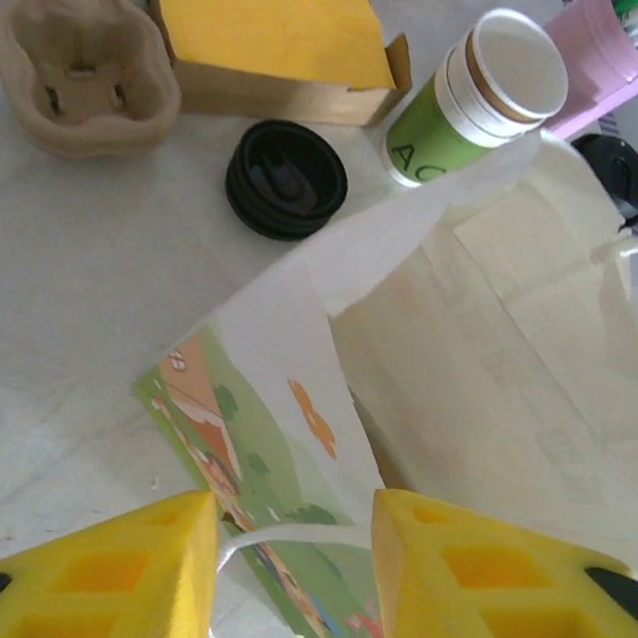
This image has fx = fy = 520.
<question>If we cropped this photo down to only its right half, would the takeout coffee cup near x=477, y=100 still be in it?
1) no 2) yes</question>
<answer>2)</answer>
<question>When handing tools across in bottom-to-top image order, which of the pink cup near x=604, y=60 or the round black lid passes over last?
1) the round black lid 2) the pink cup</question>
<answer>2)</answer>
<question>With scissors working up from the picture's bottom, which of the round black lid or the pink cup near x=604, y=60 do they reach first?
1) the pink cup 2) the round black lid</question>
<answer>2)</answer>
<question>Would a gripper moving from the round black lid to the pink cup near x=604, y=60 need to go rightward in the frame?
1) yes 2) no</question>
<answer>1)</answer>
<question>If the arm must approach the round black lid from the side without crossing over the pink cup near x=604, y=60 in the image, should it come from the right or left?
1) left 2) right</question>
<answer>1)</answer>
